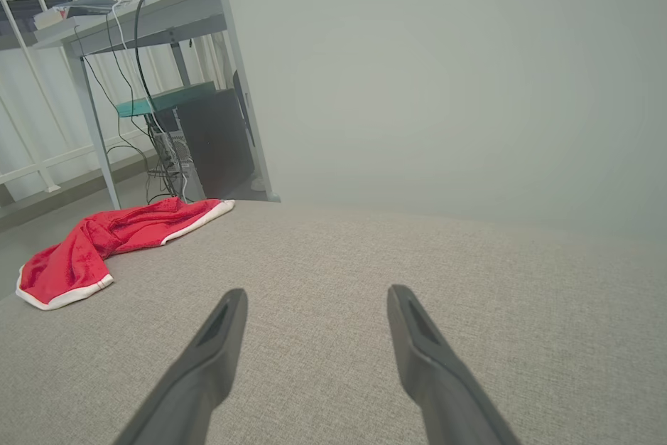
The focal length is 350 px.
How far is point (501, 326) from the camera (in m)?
0.266
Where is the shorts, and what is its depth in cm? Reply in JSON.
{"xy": [108, 249], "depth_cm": 49.4}
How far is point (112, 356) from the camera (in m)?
0.320
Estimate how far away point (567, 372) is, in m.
0.223
